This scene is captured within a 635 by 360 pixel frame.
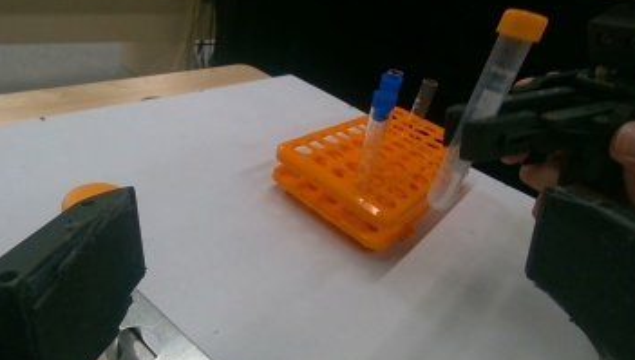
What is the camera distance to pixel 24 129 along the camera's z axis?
0.343 meters

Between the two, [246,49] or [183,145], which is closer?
[183,145]

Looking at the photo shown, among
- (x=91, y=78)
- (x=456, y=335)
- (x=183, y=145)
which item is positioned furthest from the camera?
(x=91, y=78)

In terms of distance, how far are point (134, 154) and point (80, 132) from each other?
2.35 inches

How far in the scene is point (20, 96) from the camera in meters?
0.425

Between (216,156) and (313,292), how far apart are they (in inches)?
7.22

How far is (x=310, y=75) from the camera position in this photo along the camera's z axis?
1.425 metres

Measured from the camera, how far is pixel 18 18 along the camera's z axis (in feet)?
4.191

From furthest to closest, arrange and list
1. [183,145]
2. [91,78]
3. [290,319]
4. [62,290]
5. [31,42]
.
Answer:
1. [91,78]
2. [31,42]
3. [183,145]
4. [290,319]
5. [62,290]

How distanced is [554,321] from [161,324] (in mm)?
308

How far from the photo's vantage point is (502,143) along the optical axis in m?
0.217

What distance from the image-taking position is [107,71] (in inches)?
78.40

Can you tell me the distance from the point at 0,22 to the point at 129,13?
452 millimetres

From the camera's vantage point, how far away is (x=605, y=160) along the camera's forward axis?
0.745 ft

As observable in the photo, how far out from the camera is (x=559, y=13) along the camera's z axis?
2.926 ft

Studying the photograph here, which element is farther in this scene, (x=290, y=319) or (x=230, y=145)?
(x=230, y=145)

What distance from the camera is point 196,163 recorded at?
1.231 ft

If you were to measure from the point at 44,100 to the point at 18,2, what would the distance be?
3.857 ft

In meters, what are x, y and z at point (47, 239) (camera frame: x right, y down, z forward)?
(-0.045, 0.010, 0.062)

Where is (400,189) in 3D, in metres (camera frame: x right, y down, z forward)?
(0.071, 0.008, 0.343)

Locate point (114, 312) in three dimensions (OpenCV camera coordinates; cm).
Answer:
(-4.0, 2.6, 7.4)

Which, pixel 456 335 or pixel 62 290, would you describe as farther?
pixel 456 335

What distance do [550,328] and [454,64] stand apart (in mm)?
875
